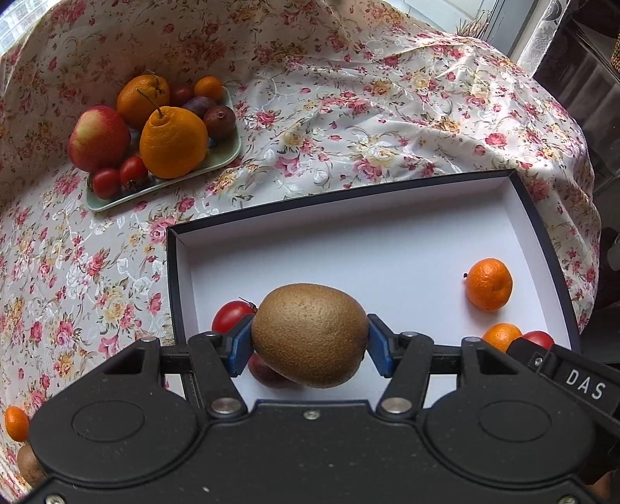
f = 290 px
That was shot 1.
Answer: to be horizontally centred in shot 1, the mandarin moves left.
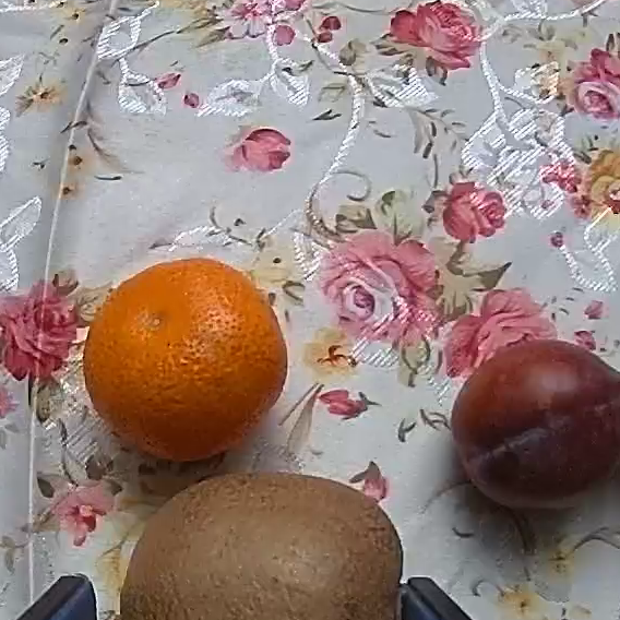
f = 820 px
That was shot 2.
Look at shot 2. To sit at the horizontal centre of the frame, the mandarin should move right.
